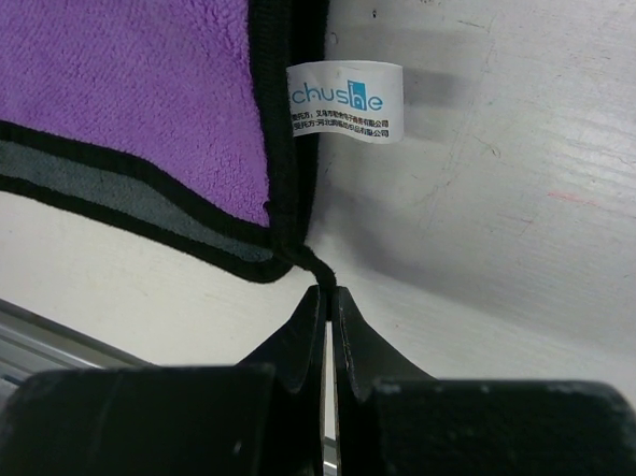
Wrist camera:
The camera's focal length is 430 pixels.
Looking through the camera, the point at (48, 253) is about 23.6 cm away.
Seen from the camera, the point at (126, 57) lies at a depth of 14.4 cm.
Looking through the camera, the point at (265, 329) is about 20.5 cm away.
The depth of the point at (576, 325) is 14.6 cm.
